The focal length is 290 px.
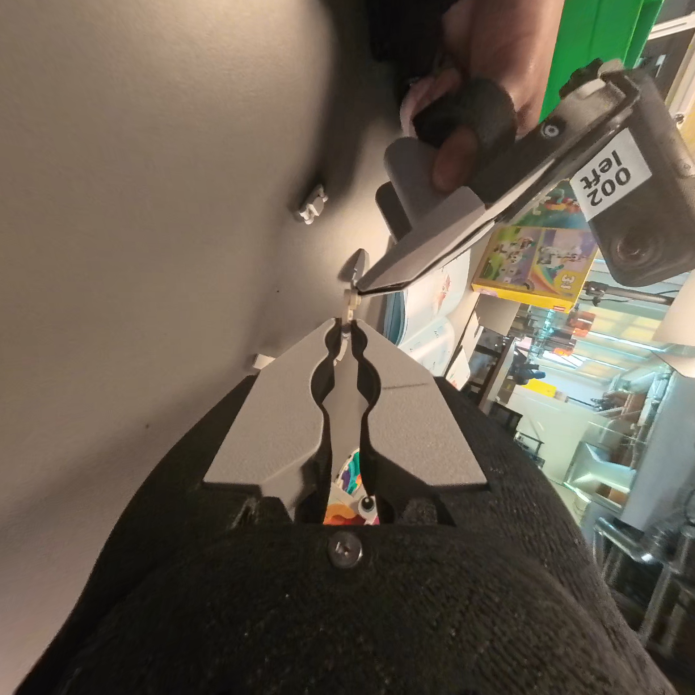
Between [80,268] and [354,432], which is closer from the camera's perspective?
[80,268]

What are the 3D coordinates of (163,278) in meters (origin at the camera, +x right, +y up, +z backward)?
(-0.074, 0.028, -0.117)

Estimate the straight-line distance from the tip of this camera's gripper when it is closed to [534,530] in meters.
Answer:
0.11

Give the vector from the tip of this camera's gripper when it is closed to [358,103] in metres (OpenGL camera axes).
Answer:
(0.007, 0.125, -0.012)

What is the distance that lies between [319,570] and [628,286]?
0.736 feet

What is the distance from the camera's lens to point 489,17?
13.4 cm

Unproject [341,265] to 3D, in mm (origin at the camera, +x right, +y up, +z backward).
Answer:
(-4, 57, -203)

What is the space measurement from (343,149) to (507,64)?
0.08 meters

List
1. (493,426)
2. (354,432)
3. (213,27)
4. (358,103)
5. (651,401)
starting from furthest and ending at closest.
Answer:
(651,401) > (354,432) > (358,103) > (213,27) > (493,426)

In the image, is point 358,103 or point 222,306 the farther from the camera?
point 358,103

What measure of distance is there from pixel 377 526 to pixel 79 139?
0.432 ft

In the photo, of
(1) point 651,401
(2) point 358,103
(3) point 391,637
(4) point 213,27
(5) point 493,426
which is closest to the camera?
(3) point 391,637

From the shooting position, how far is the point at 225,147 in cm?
11.9

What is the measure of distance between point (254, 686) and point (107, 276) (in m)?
0.12

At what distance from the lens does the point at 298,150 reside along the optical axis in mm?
146

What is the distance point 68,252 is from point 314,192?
11.1 cm

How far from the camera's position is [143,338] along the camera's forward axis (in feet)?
0.39

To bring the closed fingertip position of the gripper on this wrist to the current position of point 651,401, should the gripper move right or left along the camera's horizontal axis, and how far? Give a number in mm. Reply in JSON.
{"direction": "right", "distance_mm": 4864}

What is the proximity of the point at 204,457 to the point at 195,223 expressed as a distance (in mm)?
96

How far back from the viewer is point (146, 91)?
0.310 feet

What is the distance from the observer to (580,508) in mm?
4847

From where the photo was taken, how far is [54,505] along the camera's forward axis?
0.11 meters

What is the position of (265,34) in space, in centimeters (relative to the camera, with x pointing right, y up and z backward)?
(-3.3, 12.5, -11.6)

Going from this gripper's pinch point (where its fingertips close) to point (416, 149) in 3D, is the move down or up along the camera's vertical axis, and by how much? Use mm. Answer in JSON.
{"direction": "up", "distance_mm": 84}

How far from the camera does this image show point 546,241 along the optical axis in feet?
1.43

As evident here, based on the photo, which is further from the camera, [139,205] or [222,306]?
[222,306]

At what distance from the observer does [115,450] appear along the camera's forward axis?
0.408 feet
